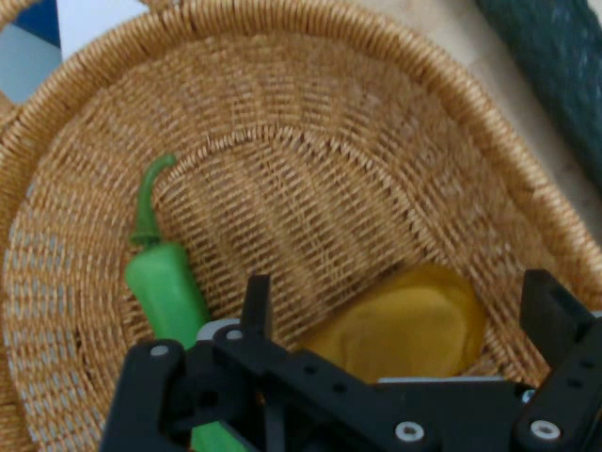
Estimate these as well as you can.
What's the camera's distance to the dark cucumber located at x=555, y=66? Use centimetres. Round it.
Roughly 24 cm

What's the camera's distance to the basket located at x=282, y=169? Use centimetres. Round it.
Roughly 29 cm

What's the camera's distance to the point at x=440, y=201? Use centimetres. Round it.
Roughly 27 cm

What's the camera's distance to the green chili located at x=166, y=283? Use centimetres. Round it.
Roughly 27 cm

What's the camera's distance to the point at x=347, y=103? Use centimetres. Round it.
Roughly 28 cm

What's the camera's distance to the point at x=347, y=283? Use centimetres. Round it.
Roughly 28 cm

